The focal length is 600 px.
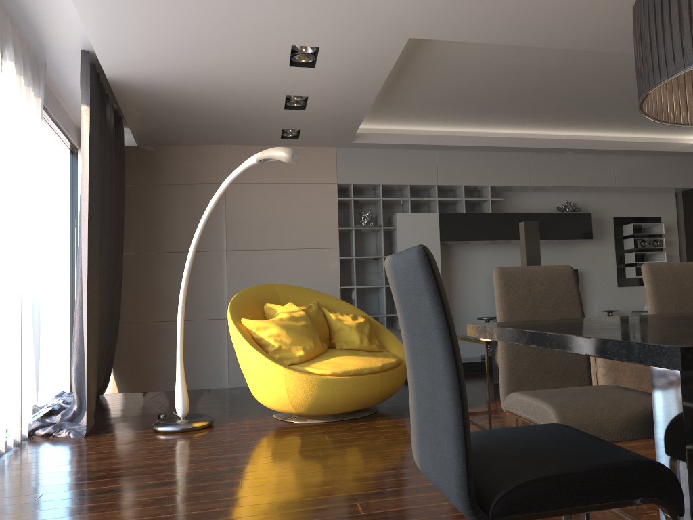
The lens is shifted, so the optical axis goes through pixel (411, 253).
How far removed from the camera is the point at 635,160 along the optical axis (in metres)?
7.38

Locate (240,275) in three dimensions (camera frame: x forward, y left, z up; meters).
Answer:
(6.12, 1.76, -0.22)

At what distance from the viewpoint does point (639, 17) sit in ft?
5.72

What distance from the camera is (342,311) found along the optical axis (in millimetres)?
5199

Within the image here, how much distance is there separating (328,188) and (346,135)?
2.25 feet

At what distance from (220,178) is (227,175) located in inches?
3.0

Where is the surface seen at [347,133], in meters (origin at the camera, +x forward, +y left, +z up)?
(5.95, 0.64, 1.20)

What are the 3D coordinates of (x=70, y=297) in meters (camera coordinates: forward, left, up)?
(5.82, 3.34, -0.43)

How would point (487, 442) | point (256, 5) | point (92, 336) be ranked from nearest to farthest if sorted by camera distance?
point (487, 442), point (256, 5), point (92, 336)

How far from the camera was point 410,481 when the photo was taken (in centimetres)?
277

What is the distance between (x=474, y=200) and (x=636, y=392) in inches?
191

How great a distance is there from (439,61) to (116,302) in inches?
148

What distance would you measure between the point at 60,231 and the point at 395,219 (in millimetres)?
3255

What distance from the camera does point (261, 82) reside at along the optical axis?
4.47 meters

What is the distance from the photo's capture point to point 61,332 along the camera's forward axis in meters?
5.41

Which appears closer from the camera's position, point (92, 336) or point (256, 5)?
point (256, 5)

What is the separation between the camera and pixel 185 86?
177 inches

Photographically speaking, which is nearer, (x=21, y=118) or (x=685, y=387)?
(x=685, y=387)

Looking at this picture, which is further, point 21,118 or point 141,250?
point 141,250

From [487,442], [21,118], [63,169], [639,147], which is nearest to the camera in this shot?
[487,442]

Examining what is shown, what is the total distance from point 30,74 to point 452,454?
171 inches

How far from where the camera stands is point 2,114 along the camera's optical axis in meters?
3.63

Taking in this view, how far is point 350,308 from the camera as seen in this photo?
526cm
